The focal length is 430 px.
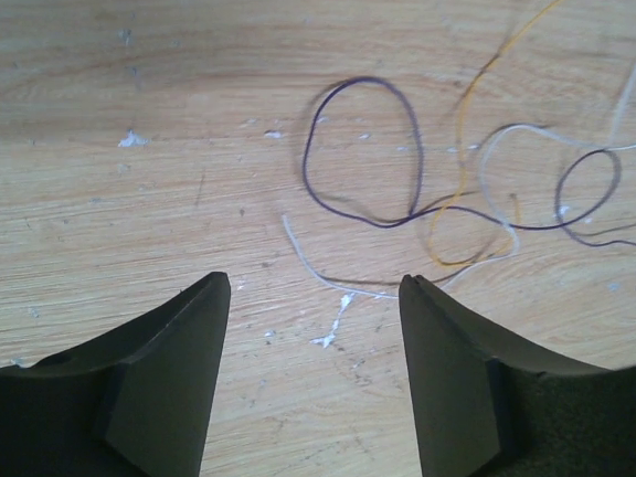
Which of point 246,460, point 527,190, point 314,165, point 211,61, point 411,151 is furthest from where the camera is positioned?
point 527,190

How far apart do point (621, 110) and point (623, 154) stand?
3.5cm

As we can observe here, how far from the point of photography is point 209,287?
124 millimetres

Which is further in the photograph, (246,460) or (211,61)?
(246,460)

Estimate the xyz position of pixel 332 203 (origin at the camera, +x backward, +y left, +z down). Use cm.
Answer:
(-24.5, -0.8, -2.0)

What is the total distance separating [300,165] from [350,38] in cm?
6.9

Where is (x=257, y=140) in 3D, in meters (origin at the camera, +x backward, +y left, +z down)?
(-0.217, 0.030, -0.049)

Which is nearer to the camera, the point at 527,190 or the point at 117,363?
the point at 117,363

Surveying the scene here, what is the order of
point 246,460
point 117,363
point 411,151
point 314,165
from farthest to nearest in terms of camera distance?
point 246,460, point 411,151, point 314,165, point 117,363

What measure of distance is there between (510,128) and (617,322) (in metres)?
0.251

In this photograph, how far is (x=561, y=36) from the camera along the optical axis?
0.892ft

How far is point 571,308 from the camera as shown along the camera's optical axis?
369 mm

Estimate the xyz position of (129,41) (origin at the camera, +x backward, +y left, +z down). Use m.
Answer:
(-0.181, 0.080, -0.084)

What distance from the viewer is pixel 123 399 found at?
0.068m

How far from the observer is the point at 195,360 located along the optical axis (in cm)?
10.8

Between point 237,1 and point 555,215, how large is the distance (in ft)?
0.872

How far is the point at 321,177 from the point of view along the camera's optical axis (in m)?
0.237

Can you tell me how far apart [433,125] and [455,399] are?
7.79 inches

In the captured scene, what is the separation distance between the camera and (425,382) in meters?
0.113

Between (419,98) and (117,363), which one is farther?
(419,98)

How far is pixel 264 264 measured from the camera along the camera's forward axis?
0.240 meters

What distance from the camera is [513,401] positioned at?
0.063 m
